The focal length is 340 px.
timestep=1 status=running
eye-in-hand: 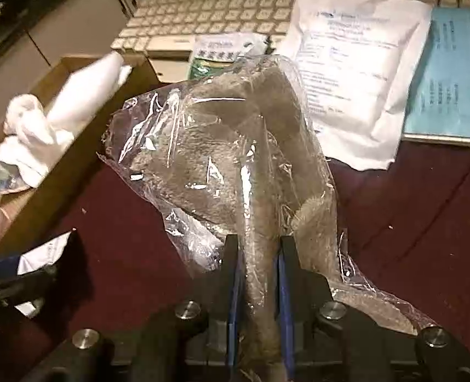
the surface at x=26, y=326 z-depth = 21 centimeters
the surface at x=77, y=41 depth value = 94 centimeters
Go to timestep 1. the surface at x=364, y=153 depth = 20 centimeters
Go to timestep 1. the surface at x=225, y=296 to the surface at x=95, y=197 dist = 20 centimeters
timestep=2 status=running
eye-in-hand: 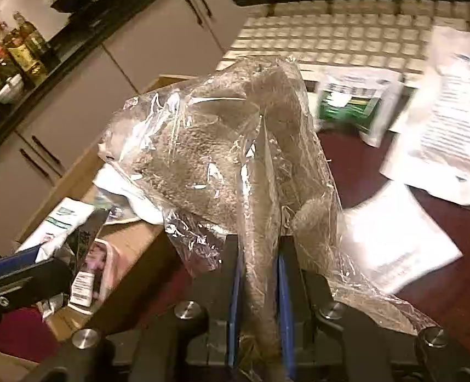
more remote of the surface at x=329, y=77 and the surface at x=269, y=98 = the surface at x=329, y=77
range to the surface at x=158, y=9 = 98 centimeters
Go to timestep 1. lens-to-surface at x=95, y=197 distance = 26 centimeters
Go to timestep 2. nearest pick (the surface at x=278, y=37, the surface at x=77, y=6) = the surface at x=278, y=37
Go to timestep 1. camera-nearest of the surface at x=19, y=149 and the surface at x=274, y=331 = the surface at x=274, y=331
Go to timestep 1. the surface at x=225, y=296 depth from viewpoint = 9 centimeters
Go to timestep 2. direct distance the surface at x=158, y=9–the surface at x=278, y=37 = 81 centimeters
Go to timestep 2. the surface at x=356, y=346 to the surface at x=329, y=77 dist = 26 centimeters
